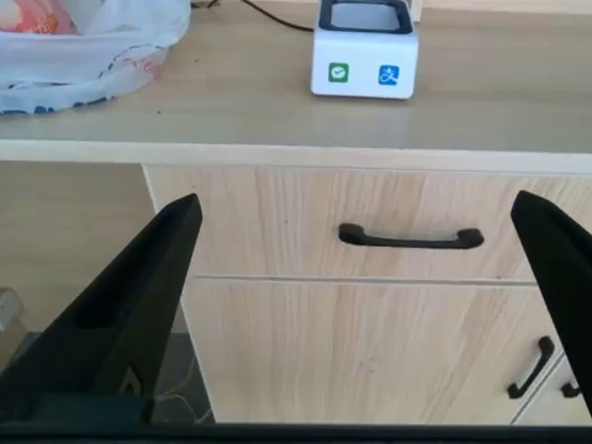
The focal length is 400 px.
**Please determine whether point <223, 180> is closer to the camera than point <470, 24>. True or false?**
true

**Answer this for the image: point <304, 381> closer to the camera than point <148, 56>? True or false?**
false

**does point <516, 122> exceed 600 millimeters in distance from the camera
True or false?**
false

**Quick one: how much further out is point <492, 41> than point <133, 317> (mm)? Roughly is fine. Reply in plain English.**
Around 447 millimeters, I think.

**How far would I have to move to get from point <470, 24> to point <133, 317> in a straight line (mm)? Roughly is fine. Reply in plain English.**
Estimated: 663 millimeters.

